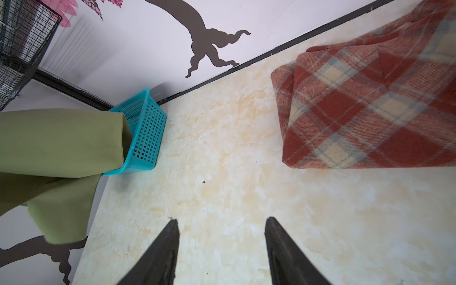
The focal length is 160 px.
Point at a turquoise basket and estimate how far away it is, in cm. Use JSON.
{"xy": [146, 118], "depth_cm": 48.9}
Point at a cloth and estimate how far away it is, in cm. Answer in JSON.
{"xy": [60, 146], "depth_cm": 33.3}
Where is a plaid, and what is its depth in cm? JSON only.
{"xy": [366, 93], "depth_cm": 23.0}
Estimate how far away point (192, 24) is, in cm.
41.6
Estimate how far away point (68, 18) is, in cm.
42.5
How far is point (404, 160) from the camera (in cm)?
18.5
